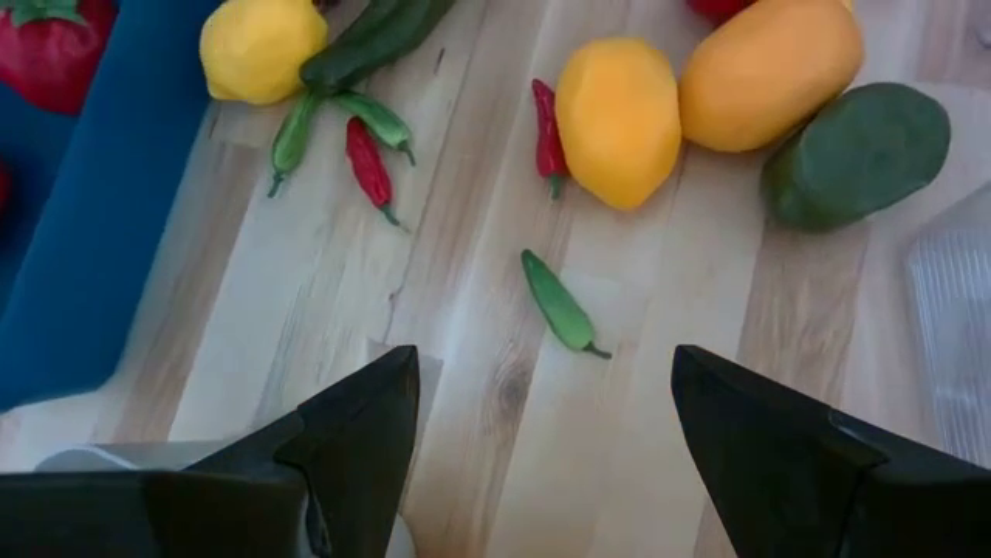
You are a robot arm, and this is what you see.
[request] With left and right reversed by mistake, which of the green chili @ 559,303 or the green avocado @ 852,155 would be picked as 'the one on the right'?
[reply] The green chili.
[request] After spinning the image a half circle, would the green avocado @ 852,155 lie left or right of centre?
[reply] Left.
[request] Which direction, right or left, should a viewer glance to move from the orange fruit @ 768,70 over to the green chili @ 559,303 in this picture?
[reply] Left.
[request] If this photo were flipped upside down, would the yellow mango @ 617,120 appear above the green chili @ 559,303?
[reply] No.
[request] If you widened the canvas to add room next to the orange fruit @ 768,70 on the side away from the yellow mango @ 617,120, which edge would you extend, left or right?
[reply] Right.
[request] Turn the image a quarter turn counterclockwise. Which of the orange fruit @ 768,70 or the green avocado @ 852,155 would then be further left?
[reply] The orange fruit.
